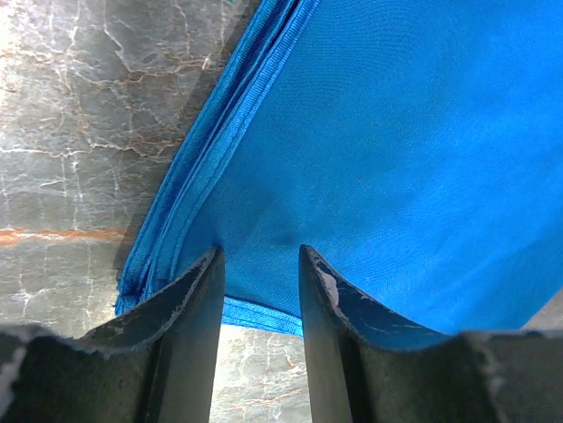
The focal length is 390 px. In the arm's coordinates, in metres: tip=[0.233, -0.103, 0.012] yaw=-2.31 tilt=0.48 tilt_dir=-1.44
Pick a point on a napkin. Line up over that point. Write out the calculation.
Napkin: at (434, 123)
Where the gripper would land: (254, 248)
Gap right in the image ≈ 0.074 m
Gap up in the image ≈ 0.042 m
Image right, in the arm's axes = (cos(yaw), sin(yaw)) = (cos(-2.31), sin(-2.31)) = (-0.674, -0.739)
Image up, in the arm's axes = (-sin(yaw), cos(yaw)) = (0.739, -0.674)
Move = gap right × image right + gap up × image up = 0.074 × (-0.674, -0.739) + 0.042 × (0.739, -0.674) = (-0.019, -0.083) m
Target = tip + move = (0.233, -0.103) + (-0.019, -0.083) = (0.214, -0.186) m
Distance to move = √((-0.019)² + (-0.083)²) = 0.085 m
Lined up before the move (within 0.02 m)? 0.085 ≥ 0.02, so no
